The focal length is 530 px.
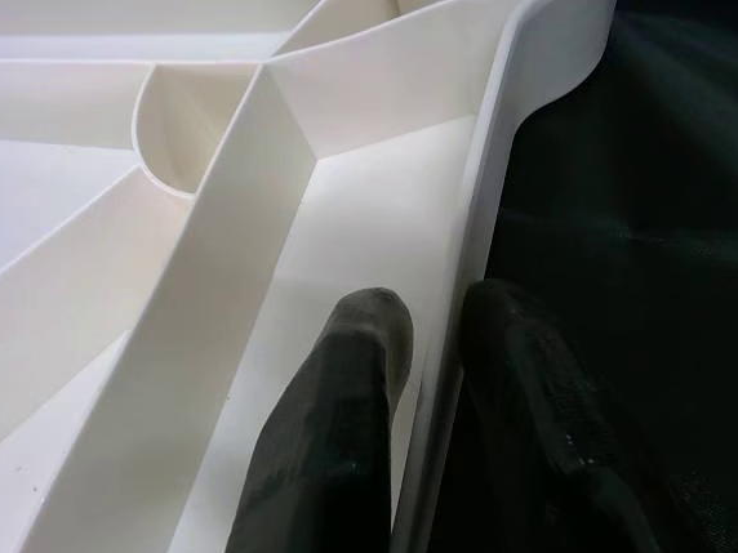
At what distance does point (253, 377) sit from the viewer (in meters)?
0.134

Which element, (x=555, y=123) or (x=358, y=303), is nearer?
(x=358, y=303)

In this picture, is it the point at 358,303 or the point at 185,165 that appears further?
the point at 185,165

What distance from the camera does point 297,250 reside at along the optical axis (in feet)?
0.499

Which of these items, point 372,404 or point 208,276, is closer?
point 372,404

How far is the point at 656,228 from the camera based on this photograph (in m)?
0.114

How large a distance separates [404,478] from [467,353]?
0.022 m

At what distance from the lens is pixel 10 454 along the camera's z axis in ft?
0.474

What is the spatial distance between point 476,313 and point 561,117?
0.266 ft

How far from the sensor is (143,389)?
11.1cm

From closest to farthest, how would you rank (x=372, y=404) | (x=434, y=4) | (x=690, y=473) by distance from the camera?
(x=372, y=404) < (x=690, y=473) < (x=434, y=4)

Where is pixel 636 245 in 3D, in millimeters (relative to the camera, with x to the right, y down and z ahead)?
(59, -7, 113)

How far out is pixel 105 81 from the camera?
166 millimetres

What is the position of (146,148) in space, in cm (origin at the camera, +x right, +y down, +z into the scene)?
(-6.1, -3.5, 14.4)

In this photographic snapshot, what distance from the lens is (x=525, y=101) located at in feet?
0.443

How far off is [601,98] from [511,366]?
100mm

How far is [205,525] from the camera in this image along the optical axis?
0.383 feet

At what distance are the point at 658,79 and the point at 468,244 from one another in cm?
8.3

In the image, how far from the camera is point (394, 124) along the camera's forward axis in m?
0.153

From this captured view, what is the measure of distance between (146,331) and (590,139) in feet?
0.379

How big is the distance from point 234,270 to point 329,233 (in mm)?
30

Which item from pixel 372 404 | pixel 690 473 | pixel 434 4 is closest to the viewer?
pixel 372 404

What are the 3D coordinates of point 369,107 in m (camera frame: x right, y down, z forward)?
(0.000, -0.049, 0.150)
